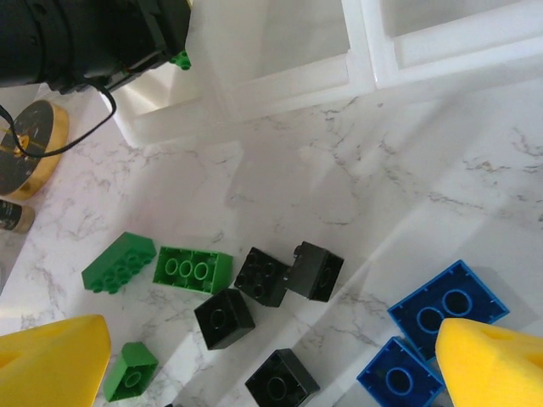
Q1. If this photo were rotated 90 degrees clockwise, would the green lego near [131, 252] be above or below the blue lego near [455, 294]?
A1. above

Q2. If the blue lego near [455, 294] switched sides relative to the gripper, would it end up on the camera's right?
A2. no

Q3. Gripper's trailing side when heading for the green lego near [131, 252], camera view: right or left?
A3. right

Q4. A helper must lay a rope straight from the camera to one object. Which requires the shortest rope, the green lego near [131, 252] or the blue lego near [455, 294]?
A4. the blue lego

